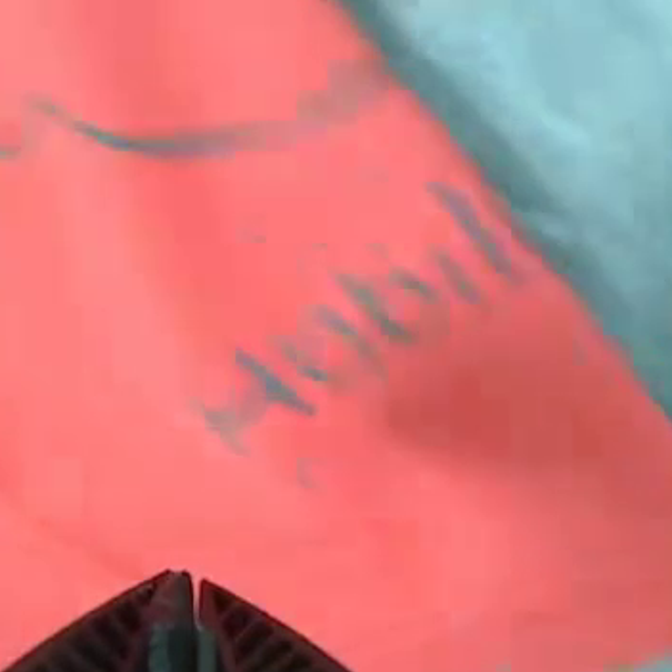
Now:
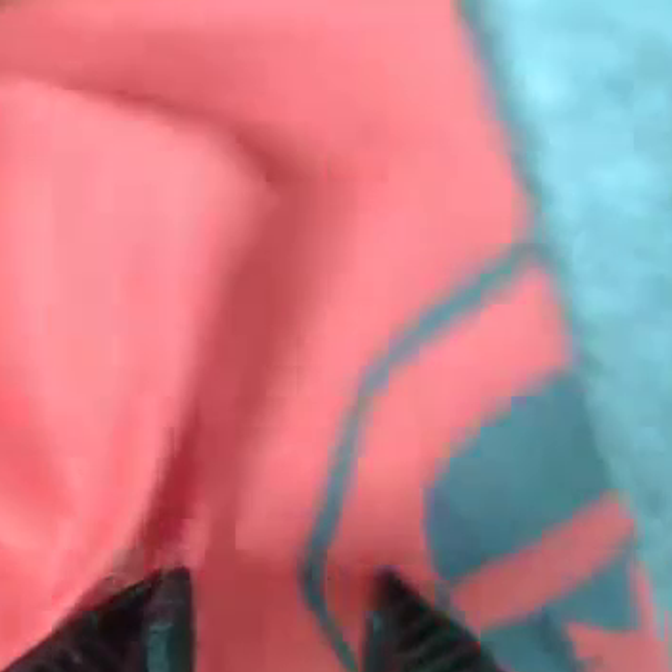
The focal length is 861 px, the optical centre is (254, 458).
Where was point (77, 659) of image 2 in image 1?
on the gripper
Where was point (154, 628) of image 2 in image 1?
on the gripper
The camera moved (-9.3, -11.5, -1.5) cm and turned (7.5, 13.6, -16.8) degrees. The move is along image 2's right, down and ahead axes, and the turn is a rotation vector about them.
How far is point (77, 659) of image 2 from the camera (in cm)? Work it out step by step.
Same point in image 1: it moves with the camera, so can't triangulate
Depth by eye: about 10.9 cm
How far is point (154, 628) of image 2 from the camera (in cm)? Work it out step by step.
Same point in image 1: it moves with the camera, so can't triangulate
Depth by eye: about 11.6 cm
